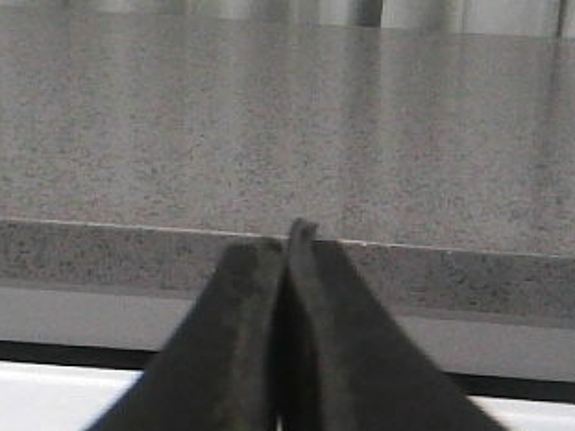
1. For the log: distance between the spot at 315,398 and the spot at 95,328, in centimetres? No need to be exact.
The distance of the spot at 315,398 from the spot at 95,328 is about 51 cm.
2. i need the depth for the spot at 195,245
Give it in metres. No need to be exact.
From the viewpoint of this photo, the spot at 195,245 is 0.54 m away.
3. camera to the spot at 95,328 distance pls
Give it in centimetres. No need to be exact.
The spot at 95,328 appears at a camera distance of 58 cm.
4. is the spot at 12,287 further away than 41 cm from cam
Yes.
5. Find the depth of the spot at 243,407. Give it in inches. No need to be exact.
The camera is separated from the spot at 243,407 by 3 in.
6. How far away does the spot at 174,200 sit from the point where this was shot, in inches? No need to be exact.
The z-distance from the camera to the spot at 174,200 is 23 in.
